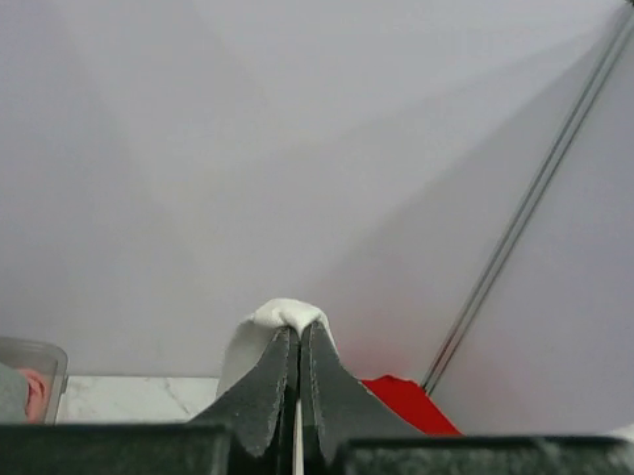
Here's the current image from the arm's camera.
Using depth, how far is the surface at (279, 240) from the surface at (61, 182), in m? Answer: Approx. 0.374 meters.
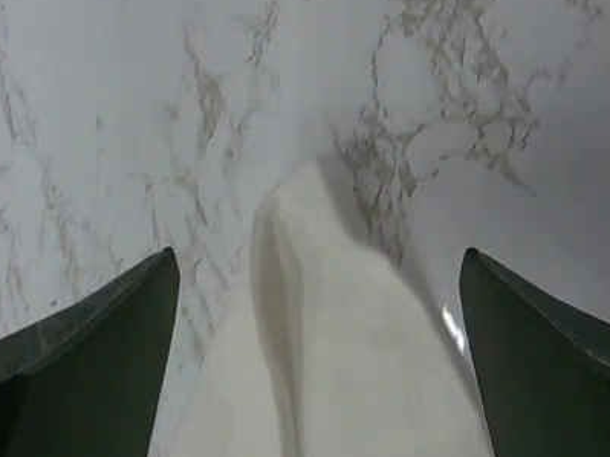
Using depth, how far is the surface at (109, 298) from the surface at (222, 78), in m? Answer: Approx. 0.134 meters.
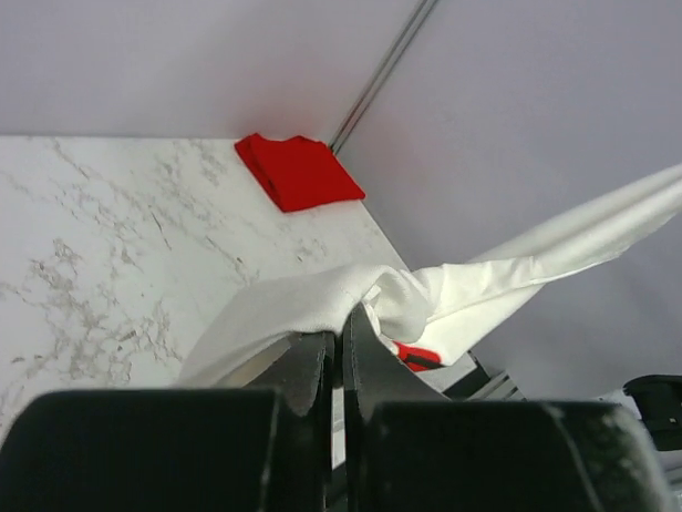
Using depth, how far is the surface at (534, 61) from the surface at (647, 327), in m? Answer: Approx. 0.535 meters.
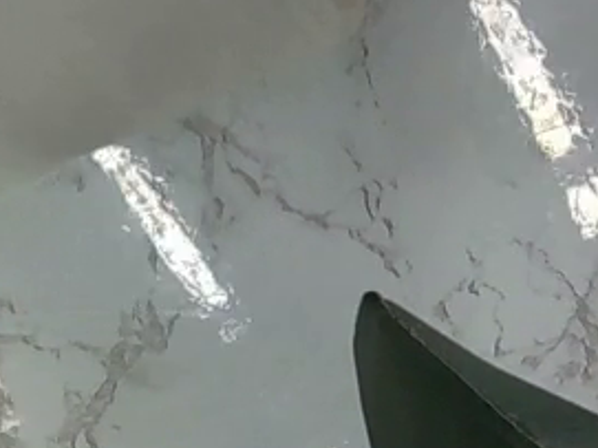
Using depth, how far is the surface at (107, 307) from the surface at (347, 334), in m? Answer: Approx. 0.055 meters.
